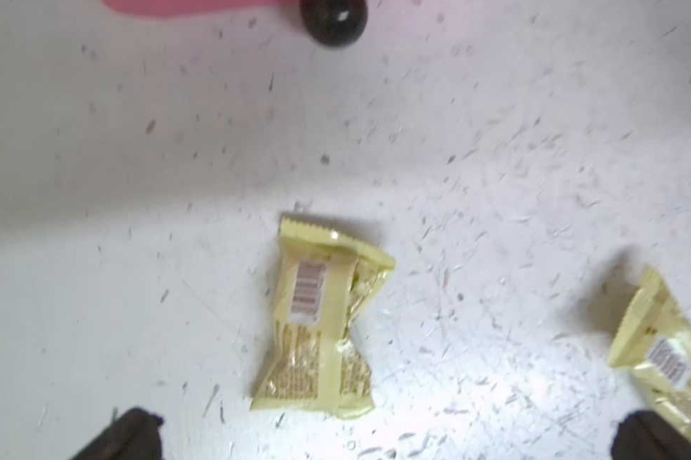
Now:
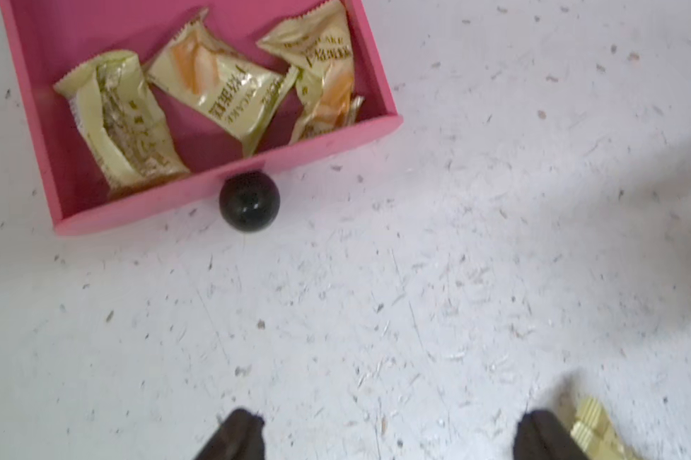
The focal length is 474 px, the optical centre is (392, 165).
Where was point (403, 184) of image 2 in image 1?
[485, 32]
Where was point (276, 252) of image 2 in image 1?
[345, 83]
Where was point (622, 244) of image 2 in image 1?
[687, 129]
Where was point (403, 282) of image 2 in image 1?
[477, 136]
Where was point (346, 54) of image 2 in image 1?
out of view
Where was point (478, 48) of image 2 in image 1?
out of view
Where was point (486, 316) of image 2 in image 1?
[554, 182]
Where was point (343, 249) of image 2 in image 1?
[418, 92]
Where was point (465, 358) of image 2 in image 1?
[530, 221]
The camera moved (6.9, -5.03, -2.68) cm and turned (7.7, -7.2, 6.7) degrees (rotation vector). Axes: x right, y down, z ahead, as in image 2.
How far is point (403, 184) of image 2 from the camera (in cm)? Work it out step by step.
In image 1: (485, 32)
Lens distortion: small, but non-square pixels can throw off triangulation
Depth by eye ≈ 27.9 cm
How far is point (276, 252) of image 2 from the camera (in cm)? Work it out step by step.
In image 1: (345, 83)
Lens distortion: small
With the camera's turn undone = (345, 83) rotated by (-7.7, 7.2, -6.7) degrees = (400, 150)
Parallax in x = 400 - 276 = 124 px
Pixels from centre = 400 - 392 = 8 px
Depth = (focal length * move right - pixels from centre * move ahead) / parallax = (474 * 6.9 - 8 * (-2.68)) / 124 = (3270.6 - (-21.44)) / 124 = 3292.04 / 124 = 26.5 cm
